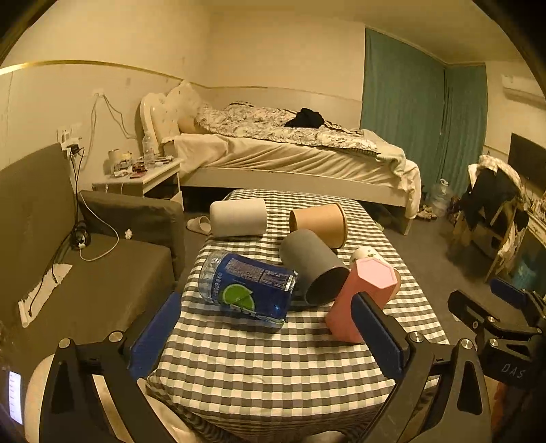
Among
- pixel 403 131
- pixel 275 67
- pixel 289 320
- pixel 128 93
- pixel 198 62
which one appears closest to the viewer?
pixel 289 320

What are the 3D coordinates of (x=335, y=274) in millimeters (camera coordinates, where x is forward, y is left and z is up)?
(279, -98, -57)

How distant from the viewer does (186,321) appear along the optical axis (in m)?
0.231

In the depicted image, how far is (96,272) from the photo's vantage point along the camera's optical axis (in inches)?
20.49

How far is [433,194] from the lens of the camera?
2.006m

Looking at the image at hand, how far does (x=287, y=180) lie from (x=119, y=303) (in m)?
1.168

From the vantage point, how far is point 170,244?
717 mm

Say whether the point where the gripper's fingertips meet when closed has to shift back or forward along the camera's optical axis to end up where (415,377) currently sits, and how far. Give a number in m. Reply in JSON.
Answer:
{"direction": "back", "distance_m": 0.087}

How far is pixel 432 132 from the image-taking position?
7.362 ft

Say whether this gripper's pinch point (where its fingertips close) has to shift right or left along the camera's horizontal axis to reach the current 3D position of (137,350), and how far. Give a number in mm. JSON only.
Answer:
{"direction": "left", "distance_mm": 50}

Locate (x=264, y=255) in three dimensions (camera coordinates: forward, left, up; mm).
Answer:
(358, 1, -37)

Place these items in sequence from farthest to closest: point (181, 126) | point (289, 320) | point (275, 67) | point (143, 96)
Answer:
point (275, 67)
point (181, 126)
point (143, 96)
point (289, 320)

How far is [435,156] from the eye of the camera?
2.419 metres

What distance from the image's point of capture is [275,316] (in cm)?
21.3

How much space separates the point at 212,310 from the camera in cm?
25.2

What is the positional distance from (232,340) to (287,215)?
0.336 metres

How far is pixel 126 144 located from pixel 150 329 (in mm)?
1463

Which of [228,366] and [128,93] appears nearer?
[228,366]

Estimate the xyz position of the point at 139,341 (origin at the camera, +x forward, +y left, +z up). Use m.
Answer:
(0.065, 0.050, -0.043)

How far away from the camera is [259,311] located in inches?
8.51

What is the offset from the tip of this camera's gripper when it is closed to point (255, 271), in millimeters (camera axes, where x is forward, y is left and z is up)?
(100, 10, -8)

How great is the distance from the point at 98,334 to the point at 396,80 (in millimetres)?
3726

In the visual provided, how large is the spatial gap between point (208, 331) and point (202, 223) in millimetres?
1233

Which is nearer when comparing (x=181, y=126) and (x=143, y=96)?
(x=143, y=96)

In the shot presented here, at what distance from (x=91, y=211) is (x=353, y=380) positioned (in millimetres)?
1007

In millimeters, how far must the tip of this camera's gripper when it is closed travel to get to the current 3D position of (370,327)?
69

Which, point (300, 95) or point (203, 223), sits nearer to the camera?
point (203, 223)
